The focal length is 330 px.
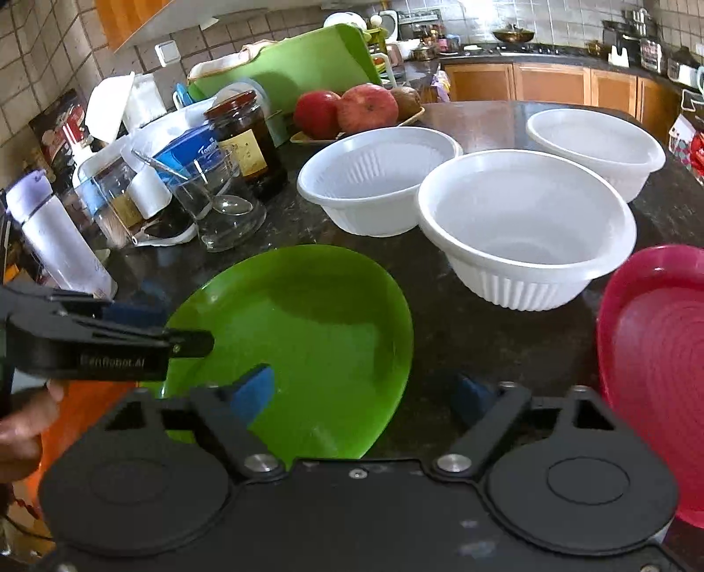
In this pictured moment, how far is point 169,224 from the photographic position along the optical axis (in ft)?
1.073

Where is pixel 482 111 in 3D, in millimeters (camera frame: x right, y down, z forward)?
(186, -272, 429)

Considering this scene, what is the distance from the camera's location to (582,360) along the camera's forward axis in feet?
0.467

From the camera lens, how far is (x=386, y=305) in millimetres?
190

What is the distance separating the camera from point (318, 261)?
0.755ft

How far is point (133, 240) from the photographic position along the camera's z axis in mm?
343

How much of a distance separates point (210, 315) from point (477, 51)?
254.0 centimetres

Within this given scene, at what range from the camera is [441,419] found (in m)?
0.145

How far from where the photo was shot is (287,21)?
118.6 centimetres

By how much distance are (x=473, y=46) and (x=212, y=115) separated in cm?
255.5

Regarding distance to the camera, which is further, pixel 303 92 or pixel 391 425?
pixel 303 92

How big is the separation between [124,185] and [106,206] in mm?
64

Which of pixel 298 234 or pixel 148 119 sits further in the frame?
pixel 148 119

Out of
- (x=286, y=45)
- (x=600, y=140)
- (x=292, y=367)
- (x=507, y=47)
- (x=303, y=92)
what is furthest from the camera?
(x=507, y=47)

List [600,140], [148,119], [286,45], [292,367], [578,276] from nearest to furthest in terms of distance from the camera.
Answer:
[578,276], [292,367], [600,140], [148,119], [286,45]

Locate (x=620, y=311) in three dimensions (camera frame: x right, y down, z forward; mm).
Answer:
(149, 13, 146)

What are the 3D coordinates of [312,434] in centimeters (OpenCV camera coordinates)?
(-2.4, 7.0, 14.7)

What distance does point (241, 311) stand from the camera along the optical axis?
0.230 m

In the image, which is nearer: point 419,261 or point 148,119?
point 419,261

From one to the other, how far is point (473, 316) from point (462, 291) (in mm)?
21

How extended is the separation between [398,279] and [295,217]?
0.148 m

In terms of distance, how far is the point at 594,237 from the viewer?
6.13 inches

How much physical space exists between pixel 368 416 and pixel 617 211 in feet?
0.564
